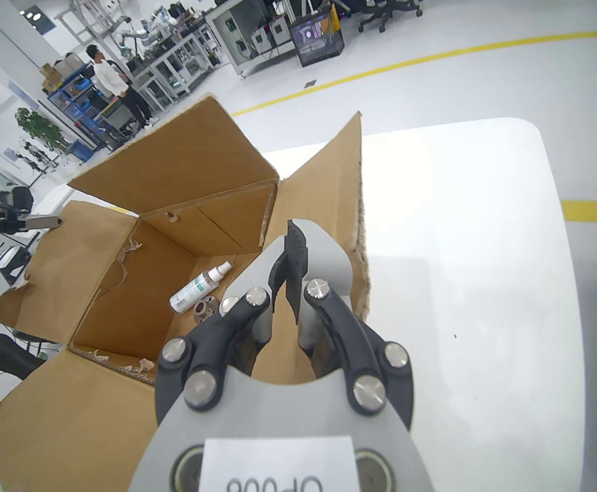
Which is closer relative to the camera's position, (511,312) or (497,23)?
(511,312)

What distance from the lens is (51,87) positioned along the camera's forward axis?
4.105 meters

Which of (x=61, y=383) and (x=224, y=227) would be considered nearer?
(x=61, y=383)

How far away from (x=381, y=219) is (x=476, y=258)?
142 millimetres

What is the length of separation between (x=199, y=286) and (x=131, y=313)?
0.121m

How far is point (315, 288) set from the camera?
0.086 m

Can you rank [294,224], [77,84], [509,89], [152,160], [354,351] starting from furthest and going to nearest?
[77,84]
[509,89]
[152,160]
[294,224]
[354,351]

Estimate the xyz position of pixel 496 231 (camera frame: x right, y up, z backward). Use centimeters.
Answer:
(28.1, 1.4, -27.8)

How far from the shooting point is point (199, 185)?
0.976 feet

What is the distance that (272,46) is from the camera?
2943mm

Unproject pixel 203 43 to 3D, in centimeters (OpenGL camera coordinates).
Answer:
(-171.0, 416.6, -443.7)

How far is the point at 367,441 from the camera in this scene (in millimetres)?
50

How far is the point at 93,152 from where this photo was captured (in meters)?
4.924

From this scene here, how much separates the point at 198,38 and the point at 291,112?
13.611 ft

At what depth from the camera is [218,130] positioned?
213 millimetres

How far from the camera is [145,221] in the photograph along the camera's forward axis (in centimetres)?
41.3

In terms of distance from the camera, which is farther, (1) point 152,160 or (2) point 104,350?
(2) point 104,350

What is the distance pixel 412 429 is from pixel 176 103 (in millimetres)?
5583

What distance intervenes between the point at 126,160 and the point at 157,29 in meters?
6.021

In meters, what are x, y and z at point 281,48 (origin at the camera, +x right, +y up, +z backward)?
(-0.057, 2.636, -2.908)

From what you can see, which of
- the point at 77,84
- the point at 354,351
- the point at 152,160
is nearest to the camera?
the point at 354,351

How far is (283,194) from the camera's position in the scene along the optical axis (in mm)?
250

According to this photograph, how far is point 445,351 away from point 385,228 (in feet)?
0.609
